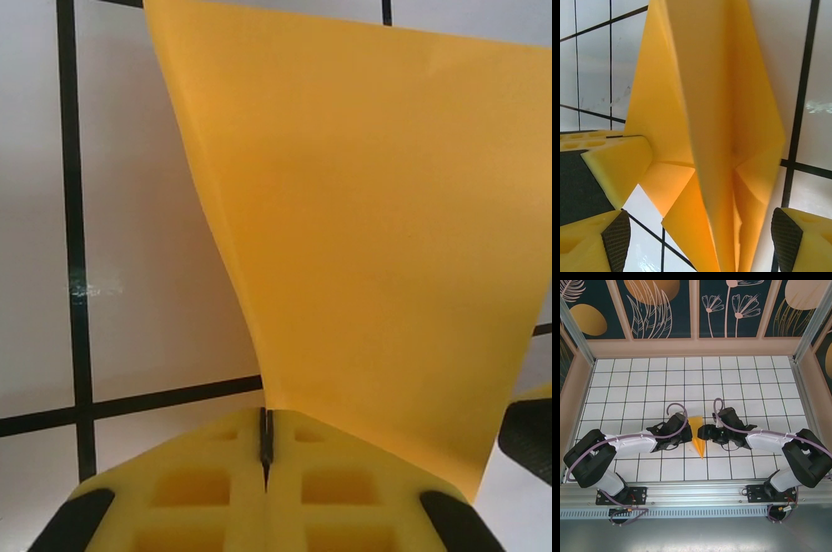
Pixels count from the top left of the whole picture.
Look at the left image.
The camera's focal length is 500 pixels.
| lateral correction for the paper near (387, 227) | right |
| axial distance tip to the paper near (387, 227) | 0.041 meters |
